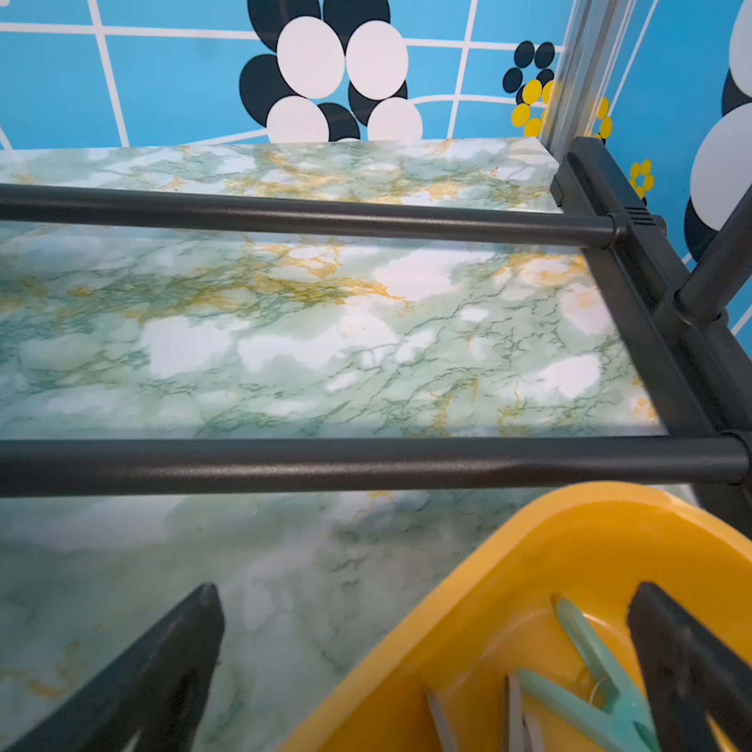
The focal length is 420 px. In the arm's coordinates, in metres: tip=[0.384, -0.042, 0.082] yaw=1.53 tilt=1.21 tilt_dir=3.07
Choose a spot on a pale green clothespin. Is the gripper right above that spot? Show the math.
Pale green clothespin: at (598, 677)
Spot straight below the gripper: (433, 619)
Offset right in the image ≈ 0.065 m
Offset up in the image ≈ -0.001 m
Image right, in the arm's axes = (cos(yaw), sin(yaw)) = (cos(1.53), sin(1.53)) = (0.041, 0.999)
Image up, in the arm's axes = (-sin(yaw), cos(yaw)) = (-0.999, 0.041)
Move = offset right × image right + offset up × image up = 0.065 × (0.041, 0.999) + (-0.001) × (-0.999, 0.041) = (0.004, 0.065) m
Target = tip + move = (0.384, -0.042) + (0.004, 0.065) = (0.388, 0.023) m
Distance to move = √(0.004² + 0.065²) = 0.065 m
Lined up (within 0.02 m)? 0.065 ≥ 0.02, so no
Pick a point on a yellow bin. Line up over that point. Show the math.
Yellow bin: at (603, 513)
Spot straight below the gripper: (433, 619)
Offset right in the image ≈ 0.054 m
Offset up in the image ≈ 0.030 m
Image right, in the arm's axes = (cos(yaw), sin(yaw)) = (cos(1.53), sin(1.53)) = (0.041, 0.999)
Image up, in the arm's axes = (-sin(yaw), cos(yaw)) = (-0.999, 0.041)
Move = offset right × image right + offset up × image up = 0.054 × (0.041, 0.999) + 0.030 × (-0.999, 0.041) = (-0.028, 0.055) m
Target = tip + move = (0.384, -0.042) + (-0.028, 0.055) = (0.356, 0.013) m
Distance to move = √((-0.028)² + 0.055²) = 0.062 m
Lined up to begin with (within 0.02 m)? 0.062 ≥ 0.02, so no
